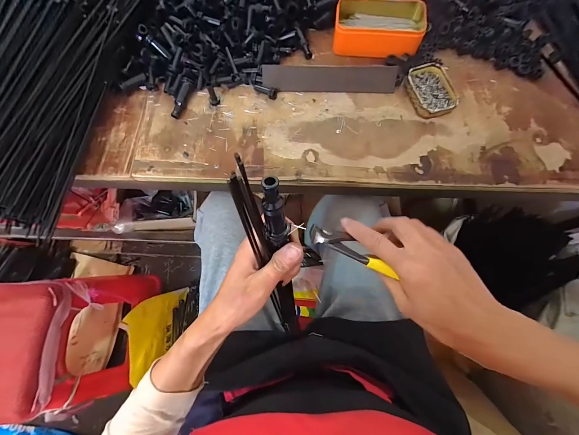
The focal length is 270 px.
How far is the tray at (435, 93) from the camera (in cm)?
43.5
